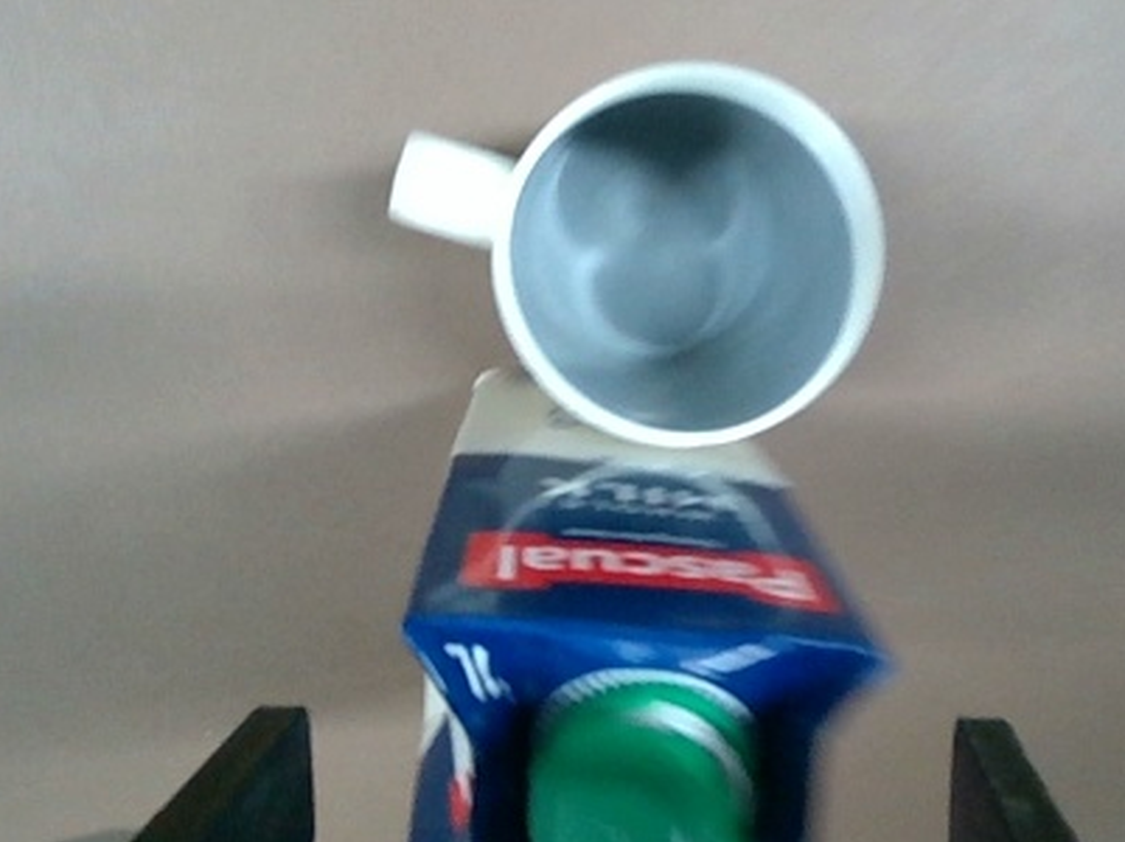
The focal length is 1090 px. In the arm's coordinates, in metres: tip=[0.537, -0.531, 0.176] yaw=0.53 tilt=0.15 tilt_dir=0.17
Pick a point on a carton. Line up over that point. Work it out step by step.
Carton: at (635, 818)
Going straight down, the gripper lands at: (633, 777)
Error right in the image ≈ -0.001 m
Error up in the image ≈ 0.001 m
Image right, in the arm's axes = (cos(yaw), sin(yaw)) = (cos(0.53), sin(0.53)) = (0.863, 0.506)
Image up, in the arm's axes = (-sin(yaw), cos(yaw)) = (-0.506, 0.863)
Move = error right × image right + error up × image up = -0.001 × (0.863, 0.506) + 0.001 × (-0.506, 0.863) = (-0.001, 0.000) m
New position = tip + move = (0.537, -0.531) + (-0.001, 0.000) = (0.536, -0.531) m
Distance to move = √((-0.001)² + 0.000²) = 0.001 m
Lined up before moving (within 0.02 m)? 0.001 < 0.02, so yes
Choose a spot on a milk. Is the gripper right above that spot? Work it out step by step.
Milk: at (641, 747)
Going straight down, the gripper lands at: (633, 777)
Error right in the image ≈ 0.000 m
Error up in the image ≈ 0.009 m
Image right, in the arm's axes = (cos(yaw), sin(yaw)) = (cos(0.53), sin(0.53)) = (0.863, 0.506)
Image up, in the arm's axes = (-sin(yaw), cos(yaw)) = (-0.506, 0.863)
Move = error right × image right + error up × image up = 0.000 × (0.863, 0.506) + 0.009 × (-0.506, 0.863) = (-0.005, 0.008) m
New position = tip + move = (0.537, -0.531) + (-0.005, 0.008) = (0.532, -0.523) m
Distance to move = √((-0.005)² + 0.008²) = 0.009 m
Lined up (within 0.02 m)? 0.009 < 0.02, so yes
